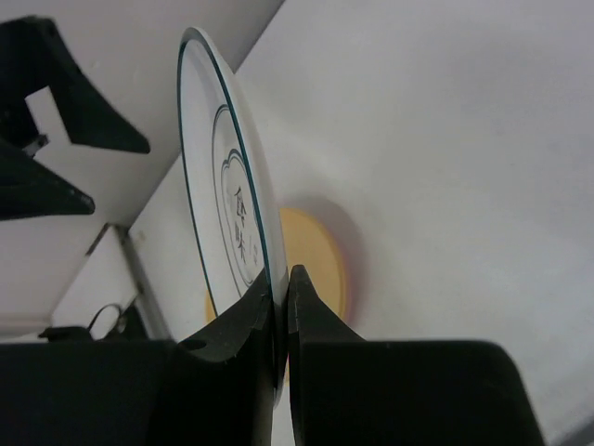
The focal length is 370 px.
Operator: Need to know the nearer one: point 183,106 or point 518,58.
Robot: Point 183,106 is nearer the lens.
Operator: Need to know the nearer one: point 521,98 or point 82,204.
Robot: Point 82,204 is nearer the lens.
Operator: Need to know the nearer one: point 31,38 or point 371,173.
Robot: Point 31,38 is nearer the lens.
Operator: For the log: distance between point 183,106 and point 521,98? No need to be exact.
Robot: About 0.31 m, straight-line.
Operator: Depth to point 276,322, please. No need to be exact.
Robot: About 0.10 m from the camera.
